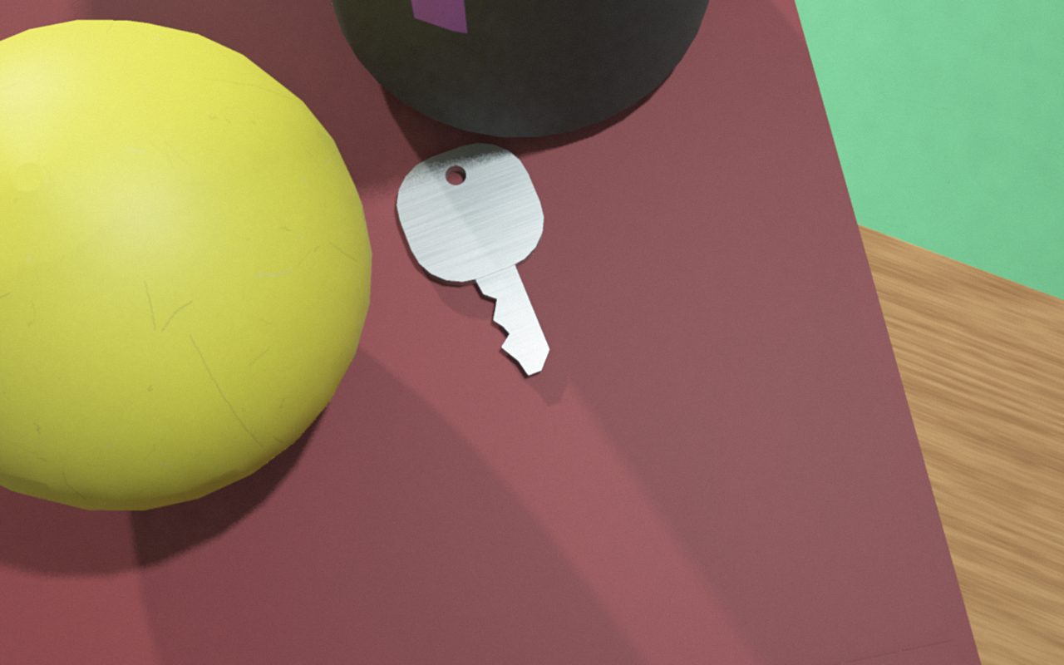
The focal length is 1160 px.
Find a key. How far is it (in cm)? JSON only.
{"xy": [479, 234], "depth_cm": 21.3}
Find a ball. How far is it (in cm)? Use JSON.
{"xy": [164, 266], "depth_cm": 14.3}
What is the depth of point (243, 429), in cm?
15.8
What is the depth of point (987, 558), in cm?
77.1
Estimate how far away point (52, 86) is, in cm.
14.7
